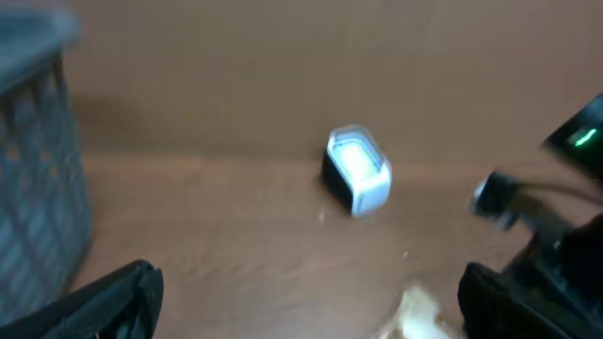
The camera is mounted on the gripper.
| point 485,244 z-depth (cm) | 52.4 |
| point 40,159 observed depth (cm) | 26.2 |
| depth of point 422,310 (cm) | 37.5 |
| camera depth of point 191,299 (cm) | 37.7 |
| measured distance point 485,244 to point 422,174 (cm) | 19.1 |
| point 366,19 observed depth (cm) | 50.2 |
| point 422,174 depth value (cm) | 66.3 |
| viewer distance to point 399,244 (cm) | 49.8 |
